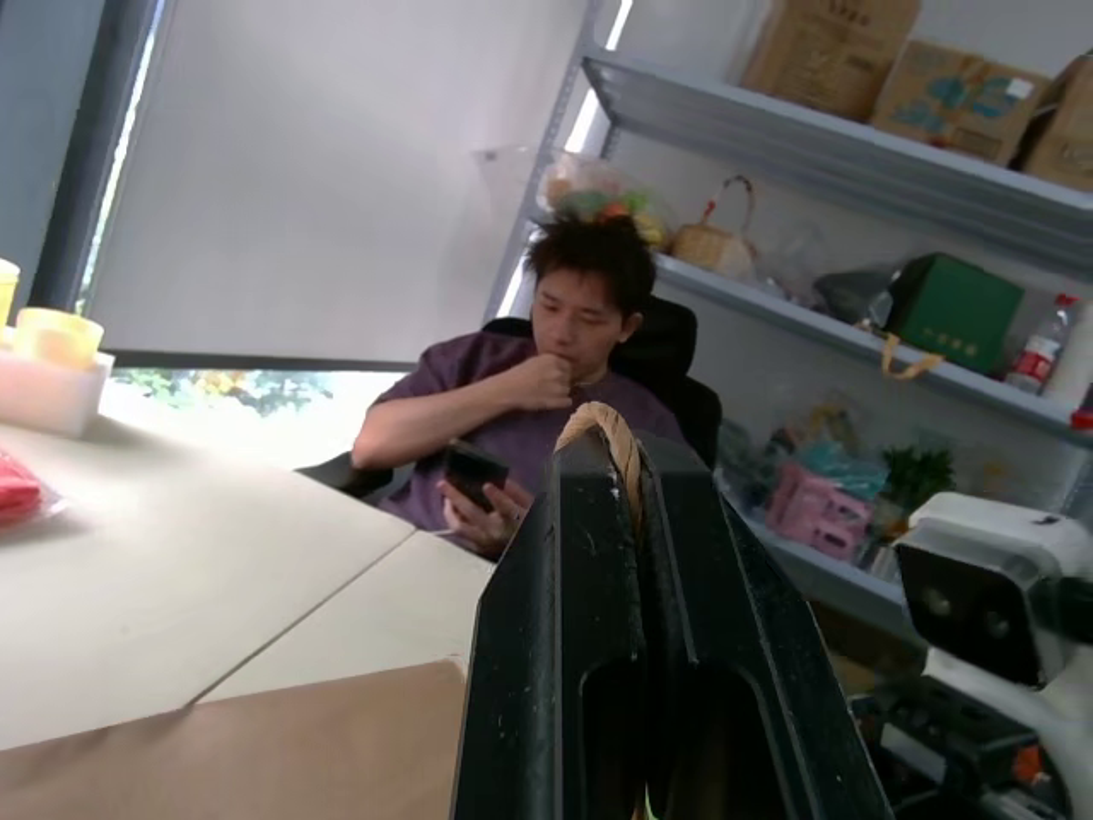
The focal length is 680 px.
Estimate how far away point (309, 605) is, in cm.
47.1
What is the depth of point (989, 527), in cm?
18.8
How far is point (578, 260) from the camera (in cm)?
100.3
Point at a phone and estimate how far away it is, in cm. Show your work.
Location: (472, 468)
Opposite edges: (444, 461), (495, 486)
Size in the image = √((495 − 444)² + (486 − 461)²) = 57 px
True size ≈ 7.3 cm
Distance from the camera = focal length × true size ÷ size in the image = 680 × 7.3 ÷ 57 = 87.1 cm
